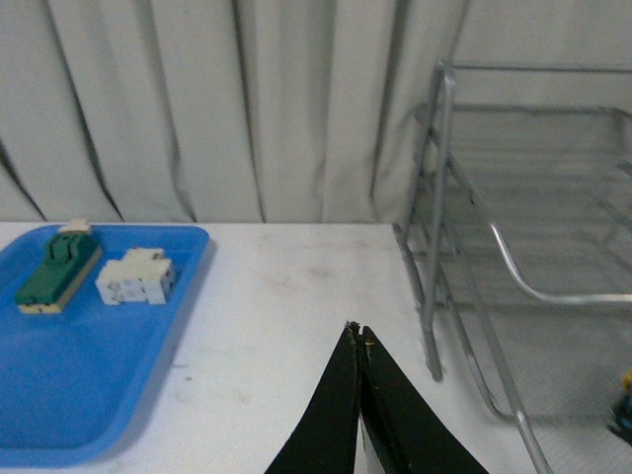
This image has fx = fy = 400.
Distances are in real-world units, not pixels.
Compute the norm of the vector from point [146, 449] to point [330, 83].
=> 42.4 cm.
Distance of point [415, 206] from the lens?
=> 51.4 cm.
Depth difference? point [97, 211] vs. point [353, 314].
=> 13.7 cm.
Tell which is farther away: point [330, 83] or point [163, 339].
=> Point [330, 83].
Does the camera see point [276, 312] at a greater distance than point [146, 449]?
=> Yep.
